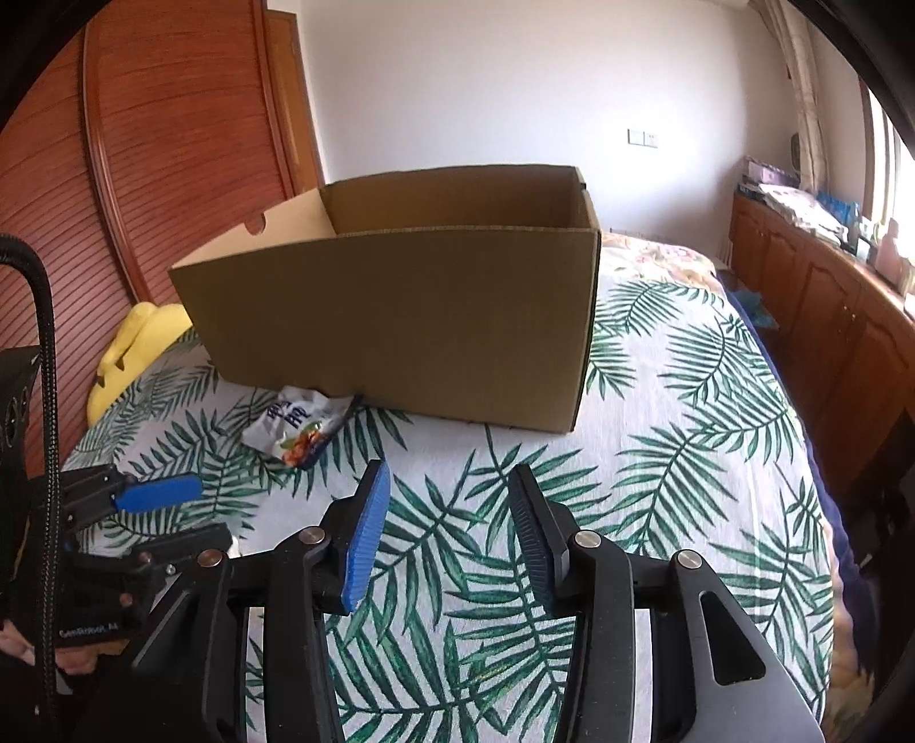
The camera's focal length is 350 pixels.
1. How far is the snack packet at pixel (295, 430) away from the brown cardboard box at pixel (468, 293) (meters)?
0.135
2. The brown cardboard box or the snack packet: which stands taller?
brown cardboard box
